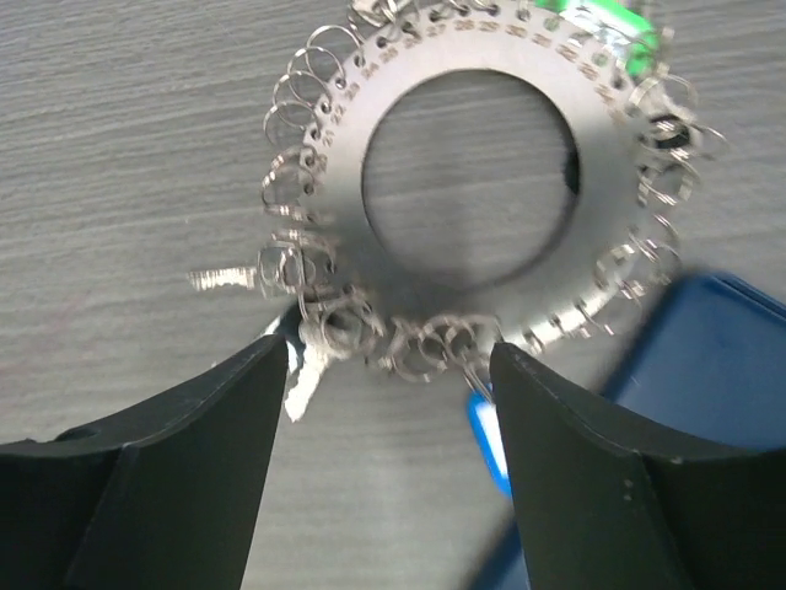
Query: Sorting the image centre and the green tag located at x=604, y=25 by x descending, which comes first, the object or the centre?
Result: The object
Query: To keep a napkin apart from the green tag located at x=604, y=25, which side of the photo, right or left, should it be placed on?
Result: Left
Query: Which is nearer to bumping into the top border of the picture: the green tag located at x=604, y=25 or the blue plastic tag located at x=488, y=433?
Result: The green tag
